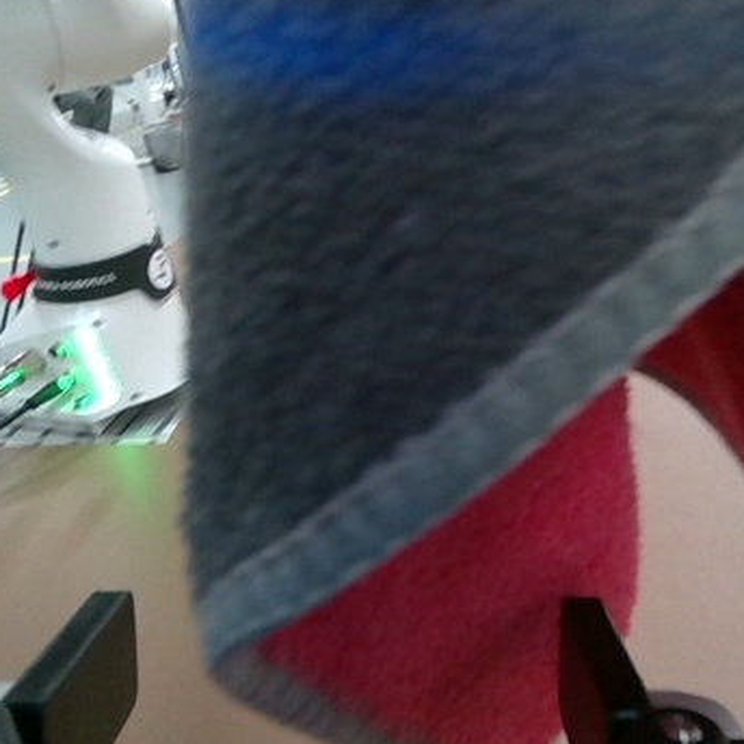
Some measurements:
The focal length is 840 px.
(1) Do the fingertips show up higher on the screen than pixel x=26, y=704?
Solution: Yes.
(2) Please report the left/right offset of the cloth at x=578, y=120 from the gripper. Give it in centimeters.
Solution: It comes to 2.6 centimeters right.
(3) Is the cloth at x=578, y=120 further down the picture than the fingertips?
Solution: No.
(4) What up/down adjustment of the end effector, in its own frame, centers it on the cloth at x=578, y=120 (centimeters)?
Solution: Offset is 8.8 centimeters up.
